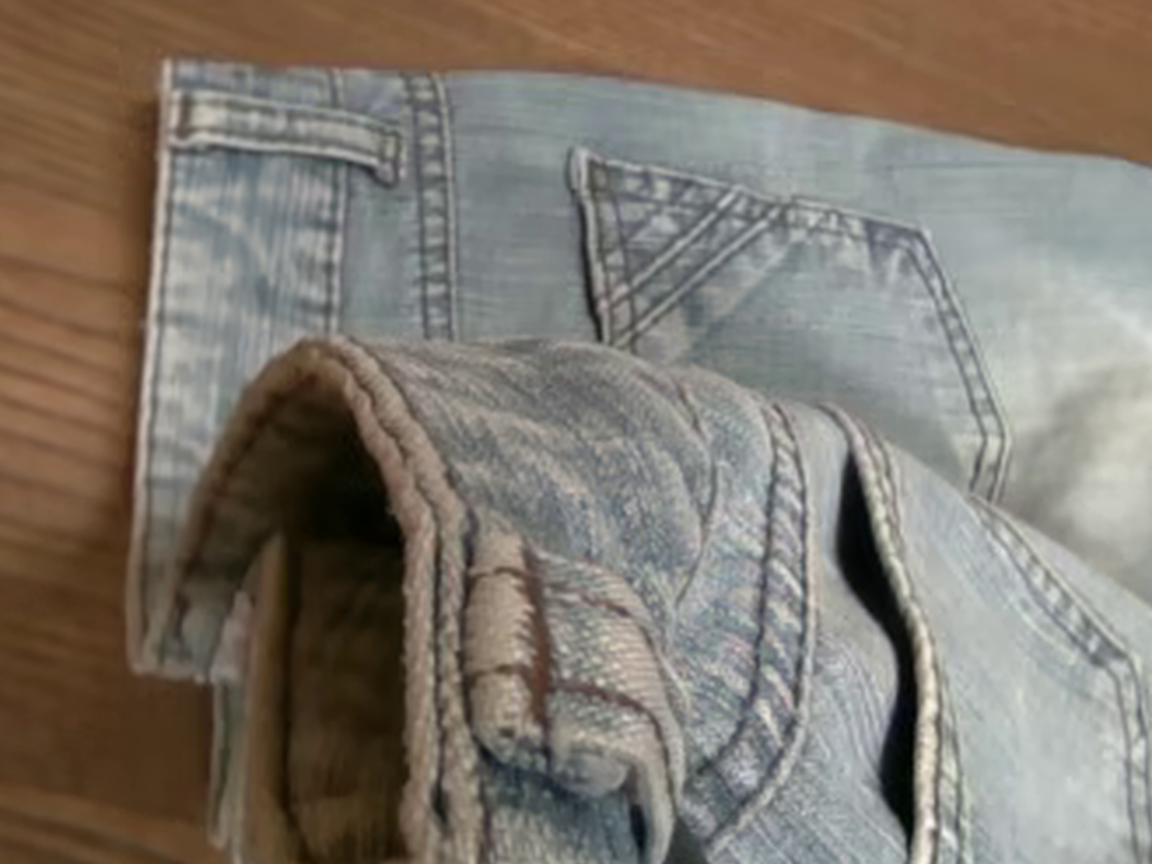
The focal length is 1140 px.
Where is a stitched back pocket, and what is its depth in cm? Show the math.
Location: (782, 292)
Endpoints: (584, 213), (986, 377)
Span in the image = sqrt((986 - 584)**2 + (377 - 213)**2) = 434 px
True span ~ 11.9 cm
Distance from the camera = focal length * true span / span in the image = 1140 * 11.9 / 434 = 31.3 cm
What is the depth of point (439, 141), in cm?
28.4
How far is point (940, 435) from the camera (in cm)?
30.0
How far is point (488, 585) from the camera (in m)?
0.08
